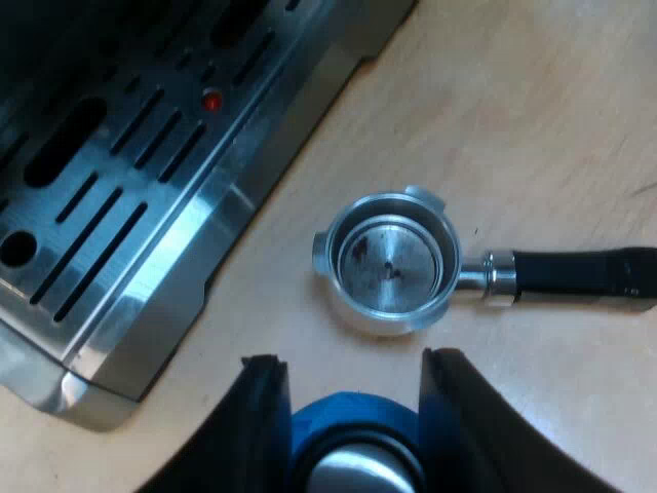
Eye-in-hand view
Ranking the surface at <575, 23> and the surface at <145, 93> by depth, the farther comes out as the surface at <575, 23>.
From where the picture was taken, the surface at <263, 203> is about 35.4 centimeters away.
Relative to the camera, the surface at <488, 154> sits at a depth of 34.8 centimeters.
